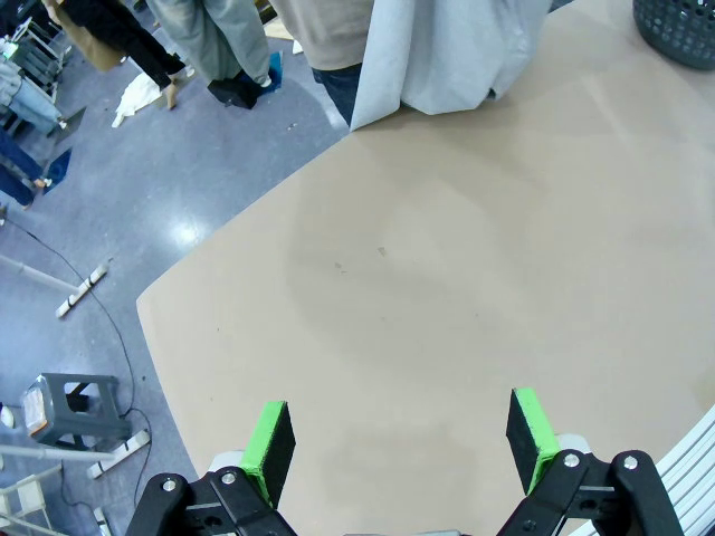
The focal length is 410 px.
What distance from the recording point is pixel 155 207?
191.1 centimetres

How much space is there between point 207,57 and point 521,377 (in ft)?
6.81

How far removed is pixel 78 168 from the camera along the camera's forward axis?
2342 millimetres

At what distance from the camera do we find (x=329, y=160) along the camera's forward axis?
1.848 ft

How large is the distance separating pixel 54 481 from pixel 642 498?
266.4 centimetres

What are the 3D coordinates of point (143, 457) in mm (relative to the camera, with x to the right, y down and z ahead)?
(-947, 820, 1498)

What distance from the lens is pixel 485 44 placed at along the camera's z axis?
1.313ft

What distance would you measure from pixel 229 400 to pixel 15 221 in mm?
3451

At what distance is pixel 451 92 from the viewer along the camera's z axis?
475 mm

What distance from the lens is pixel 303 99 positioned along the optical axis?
182.6 centimetres

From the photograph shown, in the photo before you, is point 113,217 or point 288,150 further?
point 113,217

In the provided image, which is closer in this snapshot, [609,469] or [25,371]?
[609,469]

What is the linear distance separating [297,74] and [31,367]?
2.40 m

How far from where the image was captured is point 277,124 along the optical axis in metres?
1.82

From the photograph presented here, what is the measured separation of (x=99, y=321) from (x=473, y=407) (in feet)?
6.64

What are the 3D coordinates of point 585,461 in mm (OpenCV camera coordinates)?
(58, 48, 83)

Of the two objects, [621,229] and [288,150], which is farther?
[288,150]

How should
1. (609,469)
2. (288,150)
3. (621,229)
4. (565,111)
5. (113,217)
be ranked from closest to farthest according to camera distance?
1. (609,469)
2. (621,229)
3. (565,111)
4. (288,150)
5. (113,217)

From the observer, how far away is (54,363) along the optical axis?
73.12 inches

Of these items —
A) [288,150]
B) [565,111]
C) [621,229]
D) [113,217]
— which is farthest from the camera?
[113,217]

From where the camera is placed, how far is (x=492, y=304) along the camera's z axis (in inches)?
17.17

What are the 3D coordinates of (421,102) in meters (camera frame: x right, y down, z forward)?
(0.089, -0.231, 0.510)

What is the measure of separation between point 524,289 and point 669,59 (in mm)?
491
